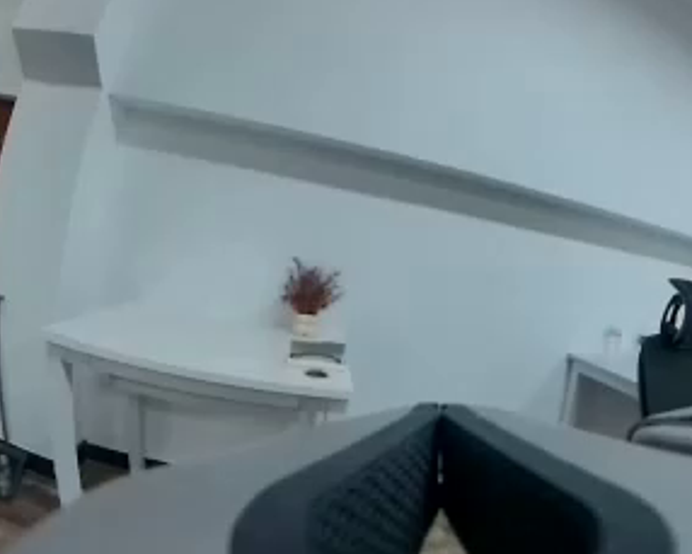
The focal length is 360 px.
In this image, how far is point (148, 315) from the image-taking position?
1213 millimetres

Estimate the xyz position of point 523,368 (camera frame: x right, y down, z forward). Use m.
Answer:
(0.807, 0.454, 1.560)

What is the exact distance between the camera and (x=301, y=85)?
1241 mm

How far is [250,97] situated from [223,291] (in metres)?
0.72

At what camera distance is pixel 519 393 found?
1.57 metres

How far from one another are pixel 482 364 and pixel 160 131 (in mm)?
1649

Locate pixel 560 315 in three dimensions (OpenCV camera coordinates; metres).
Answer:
(1.010, 0.212, 1.554)

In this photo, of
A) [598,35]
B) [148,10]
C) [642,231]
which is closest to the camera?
[148,10]

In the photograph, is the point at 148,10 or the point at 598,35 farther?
the point at 598,35

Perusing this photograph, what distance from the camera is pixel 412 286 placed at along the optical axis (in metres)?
1.49

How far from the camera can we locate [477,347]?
5.025ft

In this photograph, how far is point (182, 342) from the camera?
103.5 cm

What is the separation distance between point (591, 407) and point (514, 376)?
1.742ft

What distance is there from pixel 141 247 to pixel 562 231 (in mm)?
1824

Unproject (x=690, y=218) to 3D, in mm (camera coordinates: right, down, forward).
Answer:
(1878, -277, 1422)

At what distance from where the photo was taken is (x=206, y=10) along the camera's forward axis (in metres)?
1.18

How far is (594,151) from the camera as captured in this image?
134.5 centimetres

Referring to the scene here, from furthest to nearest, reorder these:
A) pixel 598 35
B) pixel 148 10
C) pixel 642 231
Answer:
pixel 642 231, pixel 598 35, pixel 148 10

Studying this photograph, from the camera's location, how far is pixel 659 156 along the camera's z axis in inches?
54.25

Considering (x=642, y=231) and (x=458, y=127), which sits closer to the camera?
(x=458, y=127)

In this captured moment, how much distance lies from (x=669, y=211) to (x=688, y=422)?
2059mm

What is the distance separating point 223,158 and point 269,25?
0.53 metres
